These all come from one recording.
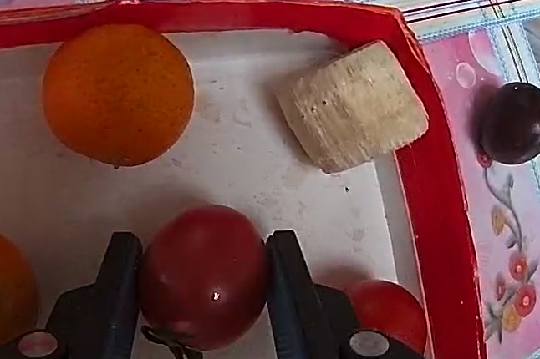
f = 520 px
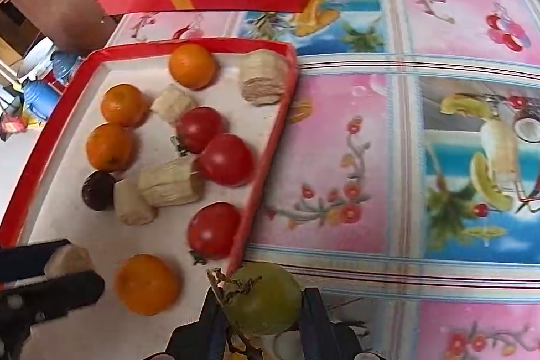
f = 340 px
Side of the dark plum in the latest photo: left.
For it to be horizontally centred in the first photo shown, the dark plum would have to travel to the left.
